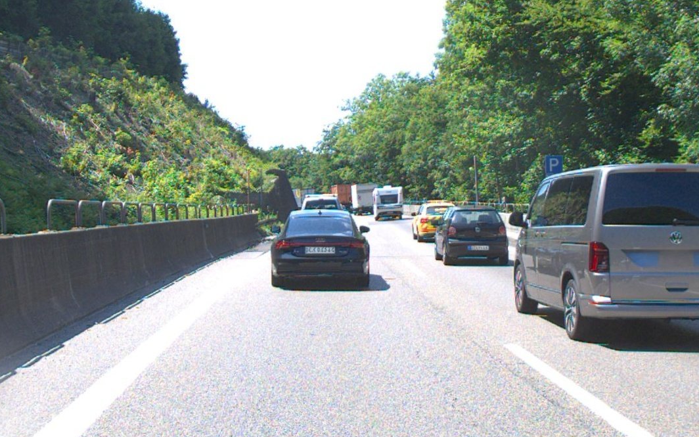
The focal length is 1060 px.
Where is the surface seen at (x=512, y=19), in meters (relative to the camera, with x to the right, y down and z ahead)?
(6.79, -7.95, 44.66)

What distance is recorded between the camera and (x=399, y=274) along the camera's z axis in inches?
963

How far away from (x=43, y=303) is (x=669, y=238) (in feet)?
23.3

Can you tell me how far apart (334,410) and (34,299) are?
17.8ft

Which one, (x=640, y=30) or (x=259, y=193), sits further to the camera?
(x=259, y=193)

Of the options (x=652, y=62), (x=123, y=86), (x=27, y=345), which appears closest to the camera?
(x=27, y=345)

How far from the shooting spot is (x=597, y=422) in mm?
7655

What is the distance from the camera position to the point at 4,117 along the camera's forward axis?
54.5m

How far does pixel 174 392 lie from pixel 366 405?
162 centimetres

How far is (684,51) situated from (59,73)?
4814 cm

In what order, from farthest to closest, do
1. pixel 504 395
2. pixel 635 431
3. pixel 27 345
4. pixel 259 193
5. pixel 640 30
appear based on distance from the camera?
1. pixel 259 193
2. pixel 640 30
3. pixel 27 345
4. pixel 504 395
5. pixel 635 431

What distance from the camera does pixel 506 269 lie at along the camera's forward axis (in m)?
25.8

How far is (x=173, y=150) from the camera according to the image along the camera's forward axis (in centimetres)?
7020

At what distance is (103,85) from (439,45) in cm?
2394

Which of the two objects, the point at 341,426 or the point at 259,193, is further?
the point at 259,193

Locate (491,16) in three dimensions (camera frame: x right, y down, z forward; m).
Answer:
(6.71, -9.11, 50.53)

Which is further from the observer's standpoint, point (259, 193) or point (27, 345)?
point (259, 193)

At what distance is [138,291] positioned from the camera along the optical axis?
60.7 feet

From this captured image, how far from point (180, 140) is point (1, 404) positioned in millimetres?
63887

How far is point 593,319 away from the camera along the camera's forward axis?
11.7 m

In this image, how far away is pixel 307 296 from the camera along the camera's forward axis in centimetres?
1833

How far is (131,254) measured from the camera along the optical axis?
18992 millimetres

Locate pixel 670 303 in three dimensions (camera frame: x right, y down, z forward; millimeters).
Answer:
(3279, 830, 11043)
